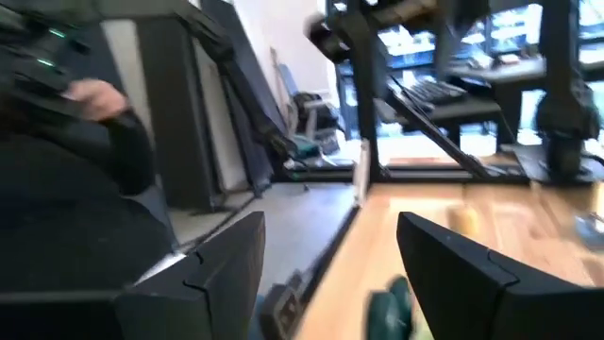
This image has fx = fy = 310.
<question>Tell me how far into the scene point column 212, row 93 sits, measured from the camera. Use centimeters. Round it. Return JSON.</question>
<answer>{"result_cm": 284}</answer>
<question>Which would the camera see as farther away: point column 522, row 85 or point column 287, row 99? Return JSON.</question>
<answer>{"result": "point column 287, row 99"}</answer>
<question>How far does the camera sit from point column 367, row 118 in centimeters? Round it. Return JSON.</question>
<answer>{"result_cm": 66}</answer>
